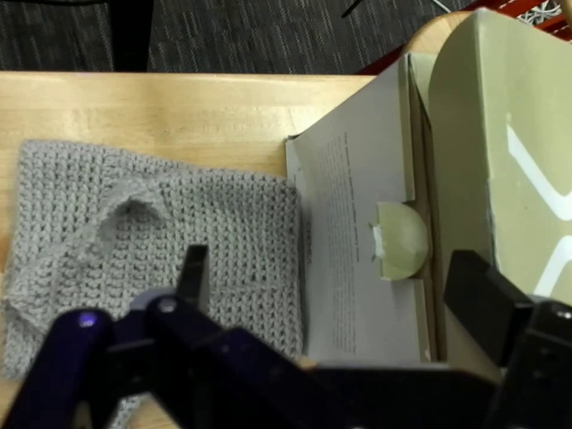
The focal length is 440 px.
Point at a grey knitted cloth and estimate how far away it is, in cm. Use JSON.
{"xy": [118, 206], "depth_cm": 24.5}
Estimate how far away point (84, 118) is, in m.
0.29
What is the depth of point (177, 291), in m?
0.12
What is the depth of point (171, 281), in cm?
27.9
